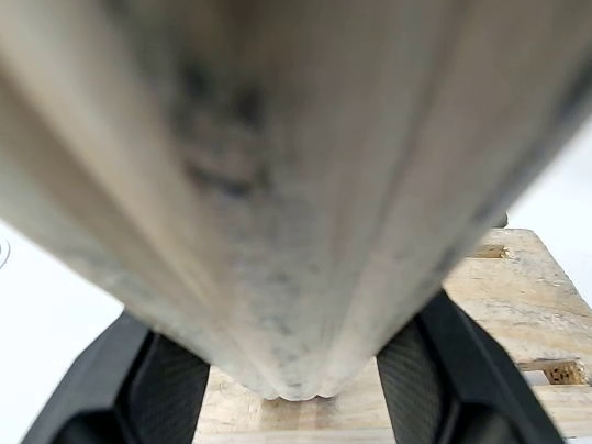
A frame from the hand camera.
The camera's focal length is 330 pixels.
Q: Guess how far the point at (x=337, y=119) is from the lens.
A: Roughly 3 cm.
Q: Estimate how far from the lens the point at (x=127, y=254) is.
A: Close to 5 cm.
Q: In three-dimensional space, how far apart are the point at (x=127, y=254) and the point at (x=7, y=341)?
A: roughly 21 cm
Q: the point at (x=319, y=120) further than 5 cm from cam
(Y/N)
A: N
